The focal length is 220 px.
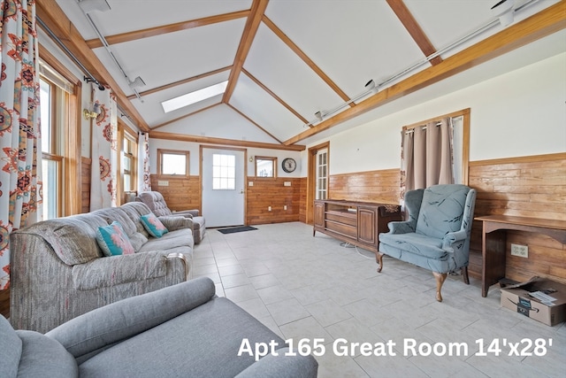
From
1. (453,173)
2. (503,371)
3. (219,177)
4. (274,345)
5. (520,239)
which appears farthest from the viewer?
(219,177)

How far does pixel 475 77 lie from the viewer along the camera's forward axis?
246cm

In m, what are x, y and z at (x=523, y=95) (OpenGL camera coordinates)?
(2.47, 0.96, -2.25)

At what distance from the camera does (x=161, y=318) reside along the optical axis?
0.98 metres

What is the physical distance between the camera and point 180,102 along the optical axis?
4.37m

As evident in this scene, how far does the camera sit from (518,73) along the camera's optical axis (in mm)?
2285

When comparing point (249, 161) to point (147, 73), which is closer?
point (147, 73)

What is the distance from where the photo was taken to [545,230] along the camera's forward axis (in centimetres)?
172

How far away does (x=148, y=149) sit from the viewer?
183 inches

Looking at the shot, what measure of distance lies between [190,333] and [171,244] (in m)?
1.66

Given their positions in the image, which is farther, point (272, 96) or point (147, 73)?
point (272, 96)

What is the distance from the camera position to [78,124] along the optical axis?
219cm

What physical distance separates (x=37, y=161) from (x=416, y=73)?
3615 millimetres

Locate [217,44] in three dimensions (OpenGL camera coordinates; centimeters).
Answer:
(-88, 192, -292)

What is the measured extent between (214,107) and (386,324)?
544 cm

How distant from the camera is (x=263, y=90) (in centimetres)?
435

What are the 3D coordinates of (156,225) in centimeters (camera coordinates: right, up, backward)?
(-169, -48, -291)

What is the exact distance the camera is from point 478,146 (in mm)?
2600

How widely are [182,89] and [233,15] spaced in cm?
173

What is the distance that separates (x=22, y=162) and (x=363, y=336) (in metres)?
2.46

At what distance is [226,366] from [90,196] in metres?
2.58

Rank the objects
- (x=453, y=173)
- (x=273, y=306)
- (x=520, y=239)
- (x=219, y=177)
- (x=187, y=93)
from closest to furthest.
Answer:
1. (x=273, y=306)
2. (x=520, y=239)
3. (x=453, y=173)
4. (x=187, y=93)
5. (x=219, y=177)
